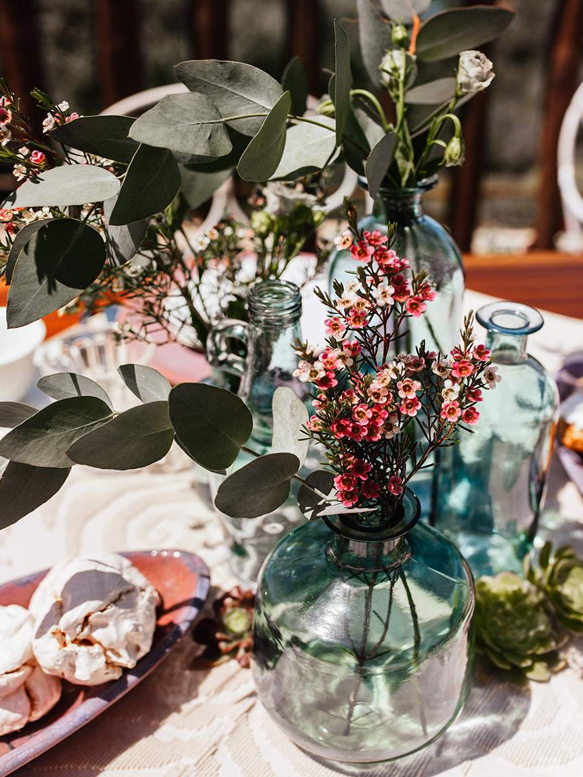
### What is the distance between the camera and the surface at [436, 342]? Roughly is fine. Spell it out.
Twenty-seven inches

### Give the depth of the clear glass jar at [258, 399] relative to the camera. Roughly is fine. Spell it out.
Twenty-six inches

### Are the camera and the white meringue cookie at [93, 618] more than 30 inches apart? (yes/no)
No

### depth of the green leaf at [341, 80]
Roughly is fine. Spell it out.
Twenty-three inches

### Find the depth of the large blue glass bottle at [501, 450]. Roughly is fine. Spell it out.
Twenty-six inches

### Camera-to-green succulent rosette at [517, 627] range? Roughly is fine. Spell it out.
Twenty-five inches

